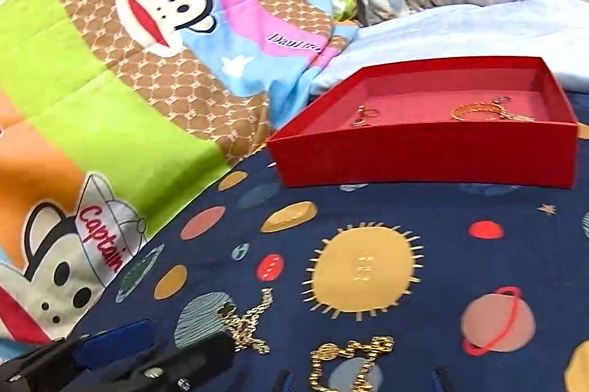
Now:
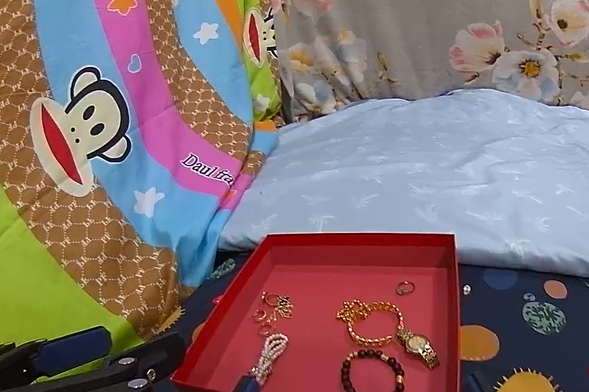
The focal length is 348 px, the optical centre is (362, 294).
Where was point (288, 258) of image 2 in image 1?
[382, 88]
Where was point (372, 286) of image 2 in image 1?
[469, 99]
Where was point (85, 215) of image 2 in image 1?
[174, 69]
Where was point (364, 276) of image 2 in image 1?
[459, 95]
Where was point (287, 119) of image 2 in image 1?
[364, 24]
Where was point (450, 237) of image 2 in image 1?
[539, 59]
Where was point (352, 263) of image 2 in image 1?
[446, 88]
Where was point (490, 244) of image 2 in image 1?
[576, 70]
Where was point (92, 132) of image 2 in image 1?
[178, 10]
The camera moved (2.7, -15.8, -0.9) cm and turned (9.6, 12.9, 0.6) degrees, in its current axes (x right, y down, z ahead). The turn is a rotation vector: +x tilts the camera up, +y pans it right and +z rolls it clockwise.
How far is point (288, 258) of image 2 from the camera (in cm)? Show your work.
Match in image 1: (382, 88)
Lens distortion: too large to triangulate
Estimated depth: about 45.4 cm
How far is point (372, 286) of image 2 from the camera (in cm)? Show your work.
Match in image 1: (469, 99)
Lens distortion: too large to triangulate
Estimated depth: about 41.0 cm
